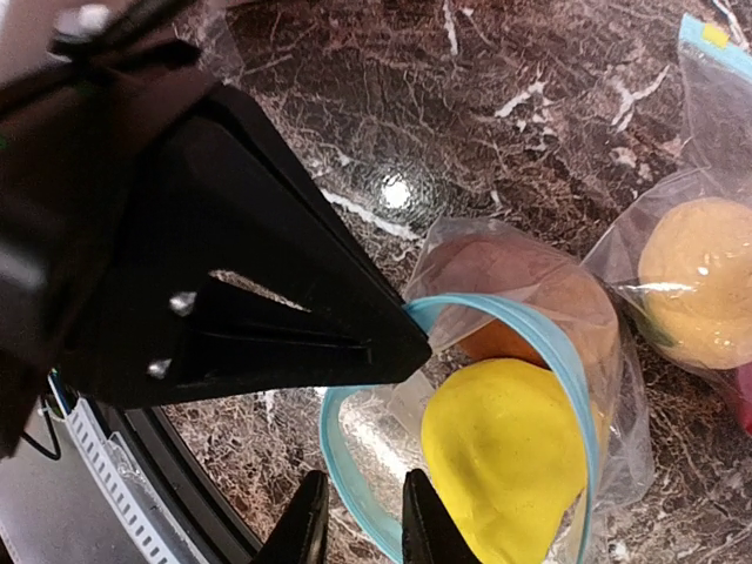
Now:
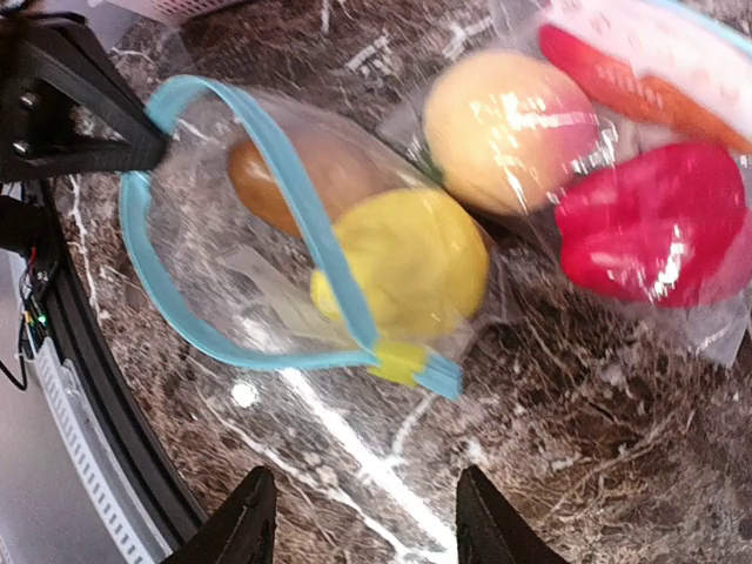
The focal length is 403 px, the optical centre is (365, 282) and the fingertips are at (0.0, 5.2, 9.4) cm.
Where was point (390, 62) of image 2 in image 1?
[551, 119]
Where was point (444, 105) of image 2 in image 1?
[672, 259]
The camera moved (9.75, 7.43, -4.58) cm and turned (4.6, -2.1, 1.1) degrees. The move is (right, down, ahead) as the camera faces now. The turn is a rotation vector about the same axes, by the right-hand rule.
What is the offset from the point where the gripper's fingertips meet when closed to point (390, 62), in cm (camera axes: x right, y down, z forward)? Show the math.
Same point in image 1: (551, 119)
Lens distortion: too large to triangulate
Depth ~ 25.3 cm
Right of the camera ~ 1.8 cm
Down from the camera ~ -15.4 cm
From the fingertips = (right, down, depth) - fingertips = (1.8, -15.4, 25.3) - (0.0, 5.2, 9.4) = (1.8, -20.6, 15.9) cm
Between the fingers? no
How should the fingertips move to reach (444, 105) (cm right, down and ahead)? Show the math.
Same point in image 1: (672, 259)
Lens distortion: too large to triangulate
Depth ~ 16.1 cm
Right of the camera ~ 3.5 cm
Down from the camera ~ -7.7 cm
From the fingertips = (right, down, depth) - fingertips = (3.5, -7.7, 16.1) - (0.0, 5.2, 9.4) = (3.5, -12.9, 6.7) cm
Between the fingers? no
